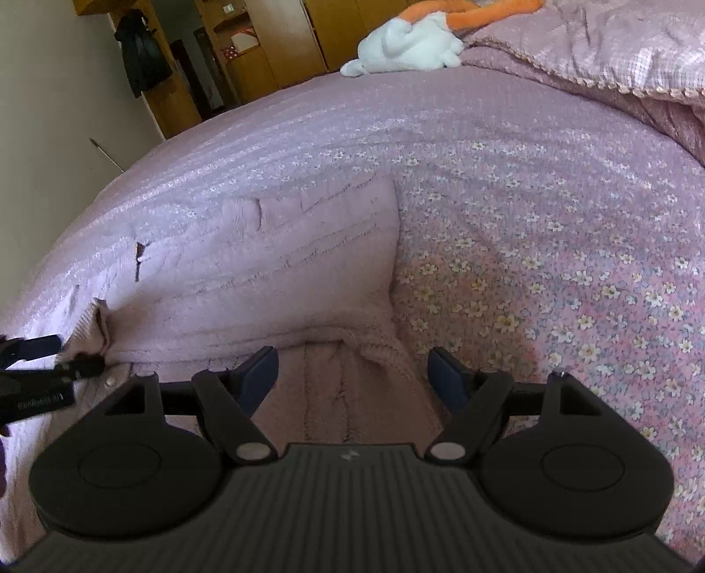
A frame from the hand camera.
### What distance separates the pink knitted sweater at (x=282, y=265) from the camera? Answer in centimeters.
24.3 cm

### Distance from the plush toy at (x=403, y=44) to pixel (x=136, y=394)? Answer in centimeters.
94.3 cm

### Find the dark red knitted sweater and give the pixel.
Dark red knitted sweater not visible

